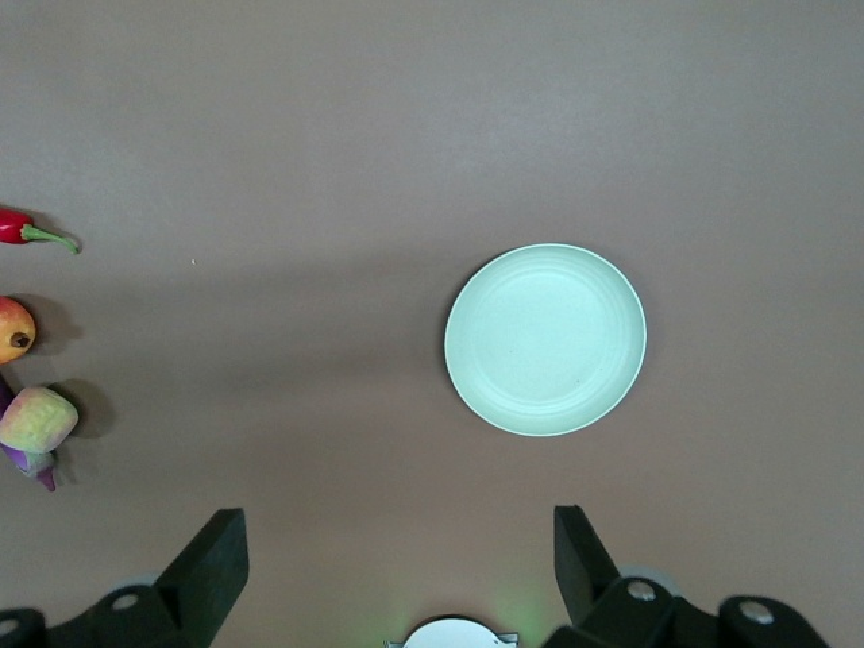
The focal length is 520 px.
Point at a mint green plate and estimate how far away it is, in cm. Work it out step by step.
Position in the image: (544, 338)
Edge pixels: (474, 411), (616, 268)
Apparent size = √((616 - 474)² + (411 - 268)²) = 202 px
Physical size ≈ 22.5 cm
Distance from the camera = focal length × physical size / apparent size = 520 × 22.5 / 202 = 57.9 cm
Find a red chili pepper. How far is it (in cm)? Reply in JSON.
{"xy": [16, 226], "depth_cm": 55.7}
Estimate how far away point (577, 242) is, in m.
0.574
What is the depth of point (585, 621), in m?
0.094
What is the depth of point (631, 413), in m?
0.624
